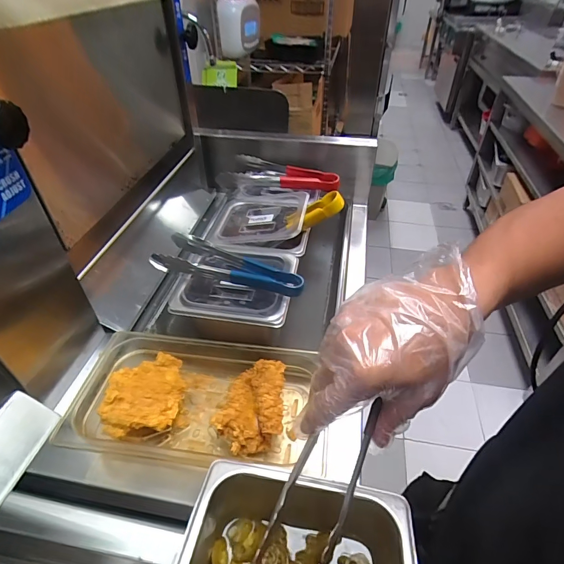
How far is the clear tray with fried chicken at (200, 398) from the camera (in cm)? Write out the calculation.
Edge pixels: (57, 426), (299, 453)
Real span ~ 32.8 cm
Apparent span = sqrt((299 - 57)**2 + (453 - 426)**2) = 244 px
Focal length ~ 370 px
Distance = focal length * real span / apparent span = 370 * 32.8 / 244 = 49.7 cm
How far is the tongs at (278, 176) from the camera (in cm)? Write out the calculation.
Edge pixels: (217, 176), (339, 181)
Real span ~ 26.5 cm
Apparent span = sqrt((339 - 217)**2 + (181 - 176)**2) = 122 px
Distance = focal length * real span / apparent span = 370 * 26.5 / 122 = 80.4 cm
